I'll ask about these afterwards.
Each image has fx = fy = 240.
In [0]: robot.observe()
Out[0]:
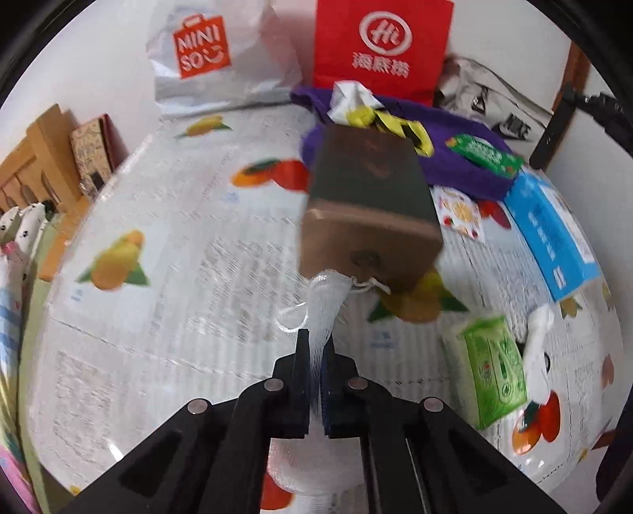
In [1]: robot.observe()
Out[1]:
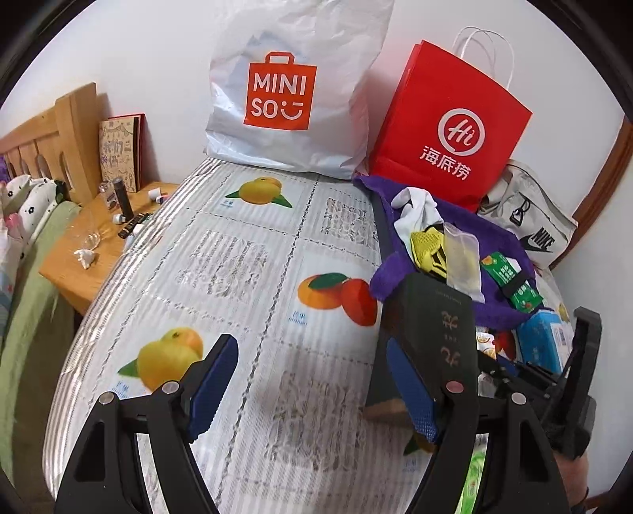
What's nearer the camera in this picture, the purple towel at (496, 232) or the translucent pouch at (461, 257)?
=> translucent pouch
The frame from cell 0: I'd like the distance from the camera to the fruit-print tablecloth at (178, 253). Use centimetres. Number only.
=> 17.0
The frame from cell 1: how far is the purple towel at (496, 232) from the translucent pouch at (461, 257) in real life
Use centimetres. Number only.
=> 21.8
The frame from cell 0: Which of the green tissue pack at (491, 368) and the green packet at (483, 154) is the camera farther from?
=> green packet
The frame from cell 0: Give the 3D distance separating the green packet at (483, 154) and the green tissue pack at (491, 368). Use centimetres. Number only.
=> 30.4
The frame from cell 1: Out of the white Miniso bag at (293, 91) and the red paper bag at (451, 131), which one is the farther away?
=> red paper bag
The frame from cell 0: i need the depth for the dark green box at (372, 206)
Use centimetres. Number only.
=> 12.0
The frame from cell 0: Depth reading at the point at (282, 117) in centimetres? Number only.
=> 30.2
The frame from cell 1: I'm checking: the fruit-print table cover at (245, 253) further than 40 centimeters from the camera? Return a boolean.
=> False
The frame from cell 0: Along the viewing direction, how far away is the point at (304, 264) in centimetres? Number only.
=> 15.2
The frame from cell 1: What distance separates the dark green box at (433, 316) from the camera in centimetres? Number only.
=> 17.4
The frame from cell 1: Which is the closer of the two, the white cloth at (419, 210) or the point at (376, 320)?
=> point at (376, 320)
